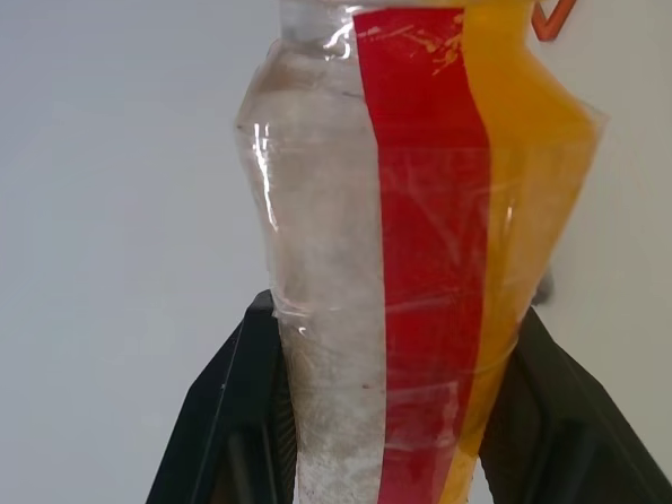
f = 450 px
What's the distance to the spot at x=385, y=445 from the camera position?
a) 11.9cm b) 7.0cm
b
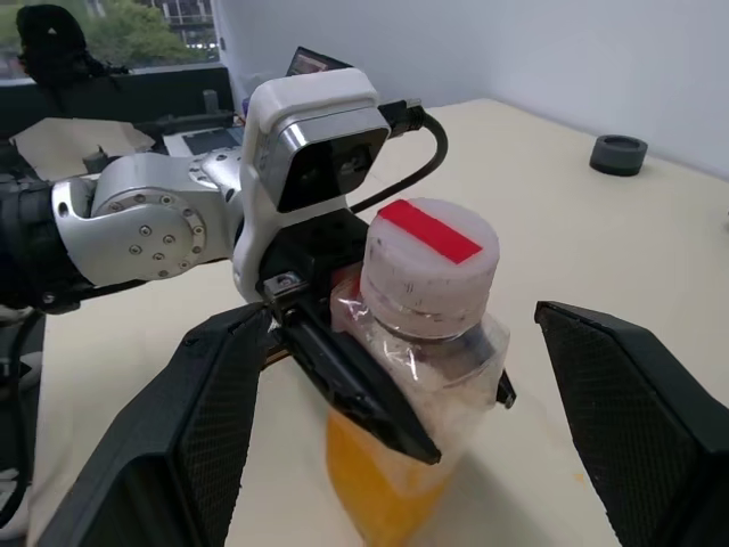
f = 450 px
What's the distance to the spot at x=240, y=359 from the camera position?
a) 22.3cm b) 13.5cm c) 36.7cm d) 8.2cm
d
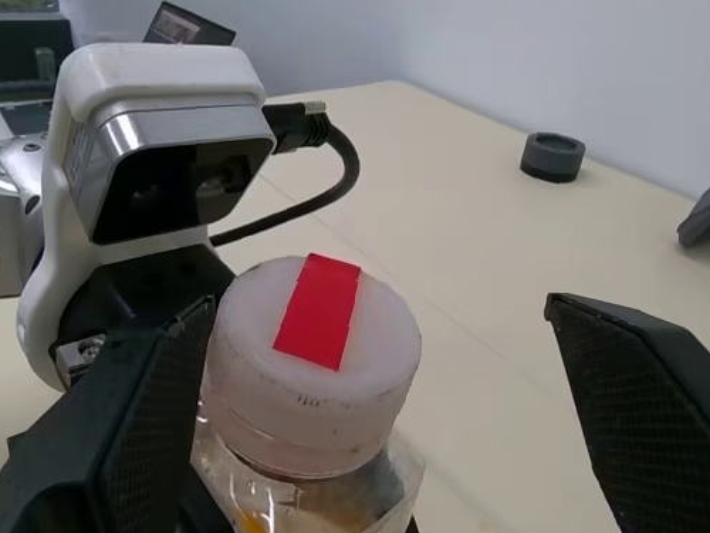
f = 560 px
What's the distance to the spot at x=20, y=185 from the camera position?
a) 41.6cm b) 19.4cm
b
